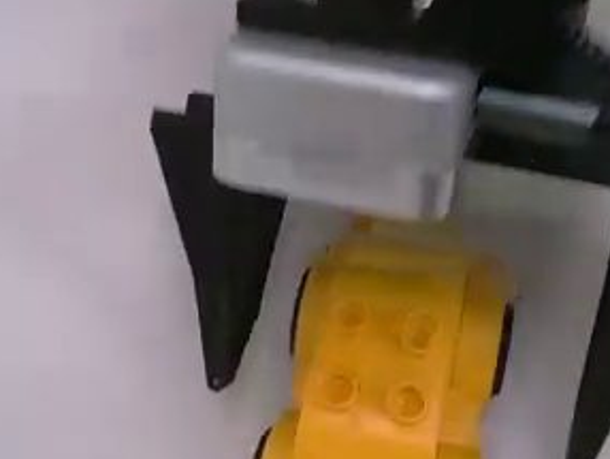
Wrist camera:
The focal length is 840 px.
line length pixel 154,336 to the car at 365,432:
4 inches.
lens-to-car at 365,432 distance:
8 inches.
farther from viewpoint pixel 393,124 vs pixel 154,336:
Pixel 154,336.
